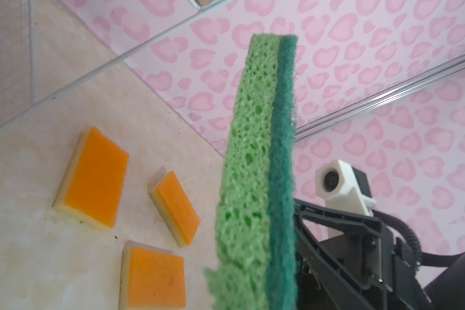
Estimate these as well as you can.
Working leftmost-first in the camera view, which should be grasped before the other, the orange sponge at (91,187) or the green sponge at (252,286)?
the orange sponge
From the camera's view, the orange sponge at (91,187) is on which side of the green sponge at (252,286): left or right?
left
